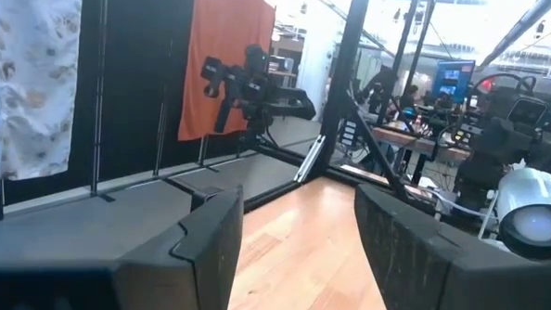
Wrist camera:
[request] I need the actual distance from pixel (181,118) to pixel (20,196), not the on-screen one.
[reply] Straight-line distance, pixel (181,118) to pixel (20,196): 1.26 metres.
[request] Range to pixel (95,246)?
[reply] As far as I can tell, pixel (95,246) is 1.66 metres from the camera.
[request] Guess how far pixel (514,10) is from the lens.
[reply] The depth at pixel (514,10) is 3.72 metres.
